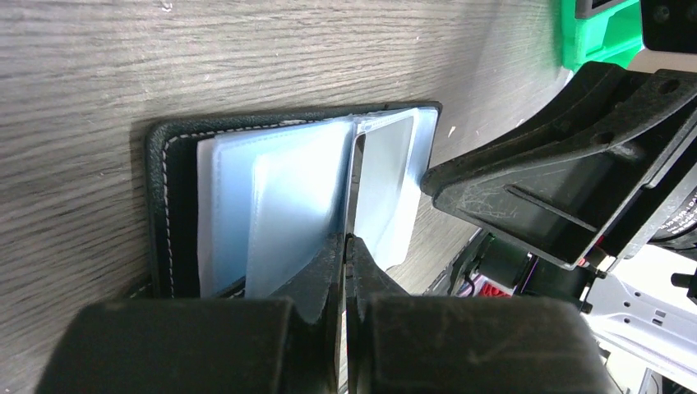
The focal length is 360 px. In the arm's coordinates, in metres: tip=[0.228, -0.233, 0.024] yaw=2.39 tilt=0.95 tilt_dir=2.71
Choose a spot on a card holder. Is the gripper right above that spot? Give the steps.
Card holder: at (175, 135)
Going straight down, the gripper lands at: (321, 231)
Error right in the picture ≈ -0.052 m
Error up in the picture ≈ 0.065 m
Picture right, in the arm's axes = (cos(yaw), sin(yaw)) = (cos(2.39), sin(2.39)) = (-0.731, 0.683)
Picture up, in the arm's axes = (-sin(yaw), cos(yaw)) = (-0.683, -0.731)
Move = error right × picture right + error up × picture up = -0.052 × (-0.731, 0.683) + 0.065 × (-0.683, -0.731) = (-0.006, -0.083) m
Goal = tip + move = (0.228, -0.233) + (-0.006, -0.083) = (0.222, -0.316) m
Length of the move = √((-0.006)² + (-0.083)²) = 0.083 m
Lined up (within 0.02 m)? 0.083 ≥ 0.02, so no
